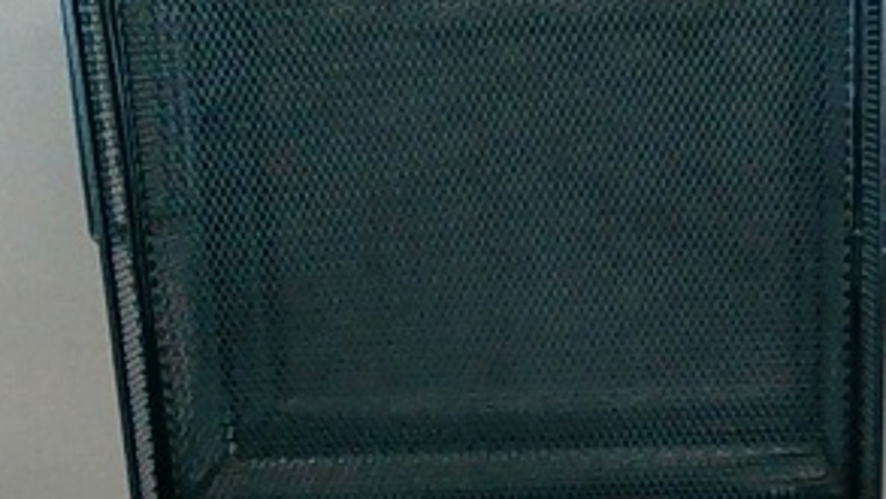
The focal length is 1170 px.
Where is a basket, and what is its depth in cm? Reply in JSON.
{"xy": [494, 225], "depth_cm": 50.9}
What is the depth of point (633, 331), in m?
0.518
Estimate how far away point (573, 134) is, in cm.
50.0
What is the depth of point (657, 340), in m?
0.519
